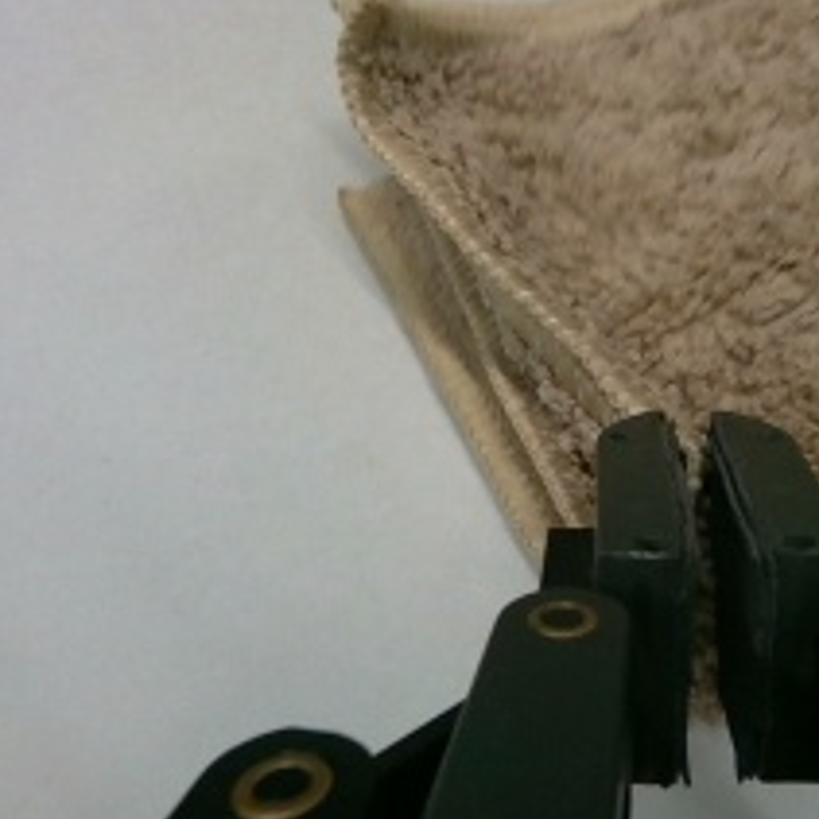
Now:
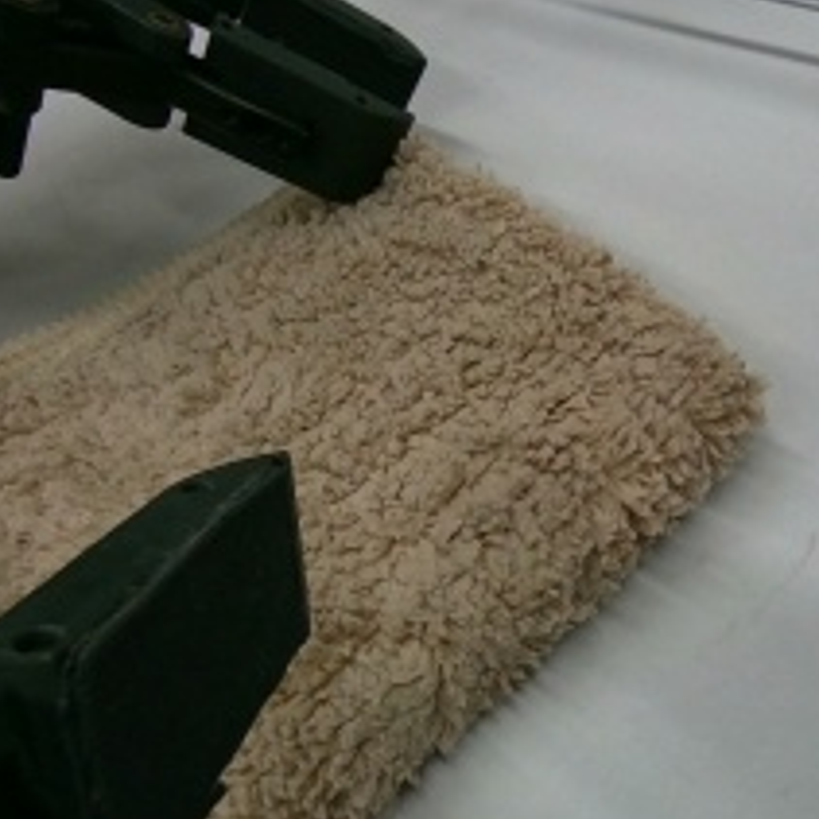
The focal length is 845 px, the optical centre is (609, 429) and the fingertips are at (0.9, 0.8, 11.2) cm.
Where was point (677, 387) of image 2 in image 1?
out of view
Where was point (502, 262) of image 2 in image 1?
out of view
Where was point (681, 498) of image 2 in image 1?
out of view
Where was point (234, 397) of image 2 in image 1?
[749, 153]
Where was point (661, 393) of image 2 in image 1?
out of view
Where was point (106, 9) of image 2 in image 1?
out of view
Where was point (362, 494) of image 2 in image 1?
out of view
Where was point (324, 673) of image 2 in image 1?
out of view
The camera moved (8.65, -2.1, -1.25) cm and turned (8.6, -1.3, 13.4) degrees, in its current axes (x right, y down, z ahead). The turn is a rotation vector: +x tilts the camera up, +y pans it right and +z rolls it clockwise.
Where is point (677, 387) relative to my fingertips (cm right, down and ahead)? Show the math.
Match in image 1: out of view, so can't triangulate
Depth ~ 13.9 cm
Right of the camera = (x - centre x) * depth / focal length = (677 - 609) * 13.9 / 845 = 1.1 cm
Down from the camera = (y - centre y) * depth / focal length = (387 - 429) * 13.9 / 845 = -0.7 cm
From the fingertips = (right, down, depth) - fingertips = (1.1, -0.7, 13.9) - (0.9, 0.8, 11.2) = (0.2, -1.5, 2.7) cm
Would closing now pinch that exact spot? no
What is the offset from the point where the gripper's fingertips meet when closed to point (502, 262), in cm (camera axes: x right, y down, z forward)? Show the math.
Match in image 1: out of view, so can't triangulate
Depth ~ 16.3 cm
Right of the camera = (x - centre x) * depth / focal length = (502 - 609) * 16.3 / 845 = -2.1 cm
Down from the camera = (y - centre y) * depth / focal length = (262 - 429) * 16.3 / 845 = -3.2 cm
From the fingertips = (right, down, depth) - fingertips = (-2.1, -3.2, 16.3) - (0.9, 0.8, 11.2) = (-3.0, -4.0, 5.1) cm
Would closing now pinch that exact spot? no
